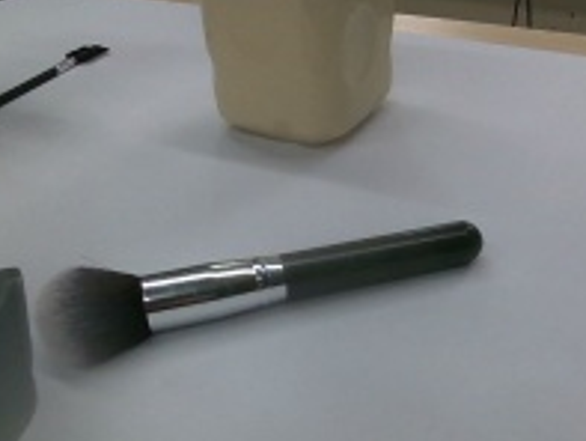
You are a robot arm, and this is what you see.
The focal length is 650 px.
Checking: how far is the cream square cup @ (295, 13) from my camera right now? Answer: About 296 mm
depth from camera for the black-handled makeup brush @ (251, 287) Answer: About 231 mm
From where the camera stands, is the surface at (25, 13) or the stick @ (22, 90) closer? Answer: The stick @ (22, 90)
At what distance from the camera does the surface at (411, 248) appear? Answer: About 243 mm
